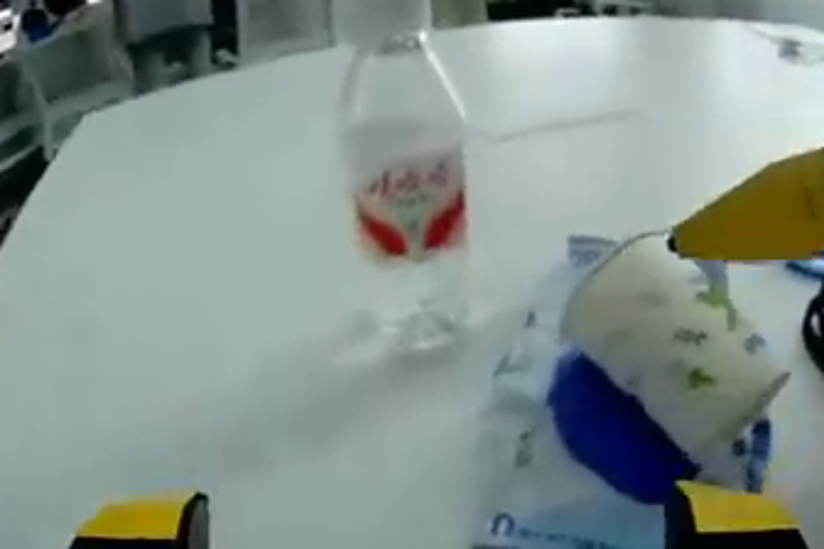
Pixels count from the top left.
To look directly at the white paper cup, should a person sharing the camera's viewpoint turn left or right?
right
In a Ken Burns effect going from the bottle at pixel [400, 111] to the white paper cup, does the view drift left or right?
right
